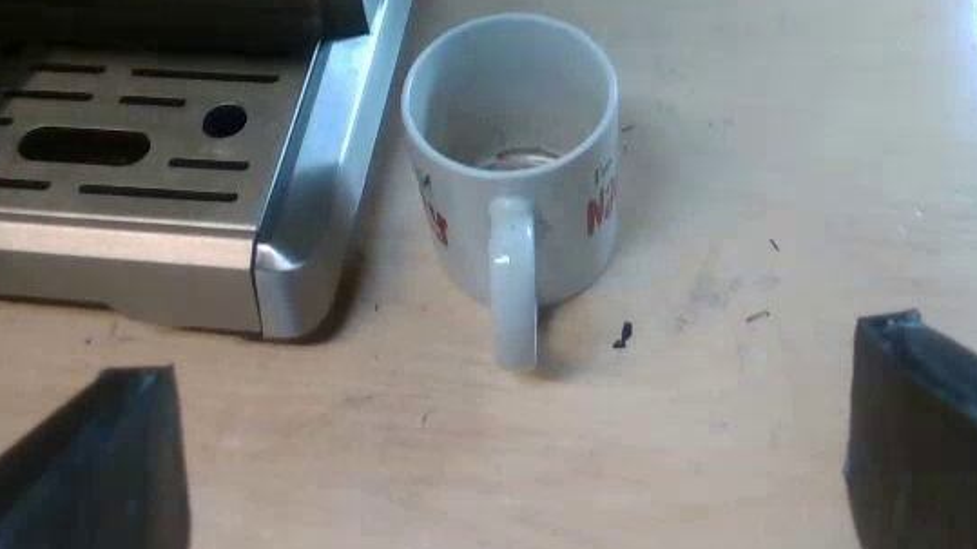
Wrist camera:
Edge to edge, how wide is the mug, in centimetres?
Roughly 7.5 centimeters
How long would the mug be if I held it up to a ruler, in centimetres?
Roughly 13.6 centimeters
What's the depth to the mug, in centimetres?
Roughly 46.3 centimeters
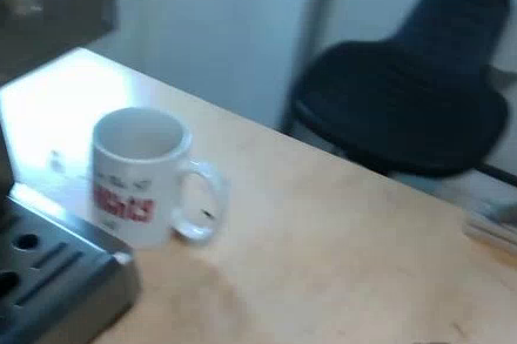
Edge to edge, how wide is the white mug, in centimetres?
Roughly 10.1 centimeters
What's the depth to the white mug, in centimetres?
Roughly 53.8 centimeters
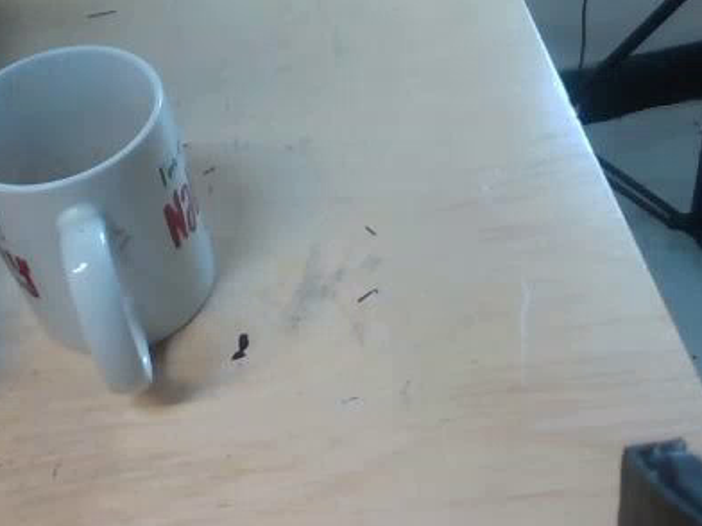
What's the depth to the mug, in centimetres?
Roughly 45.3 centimeters
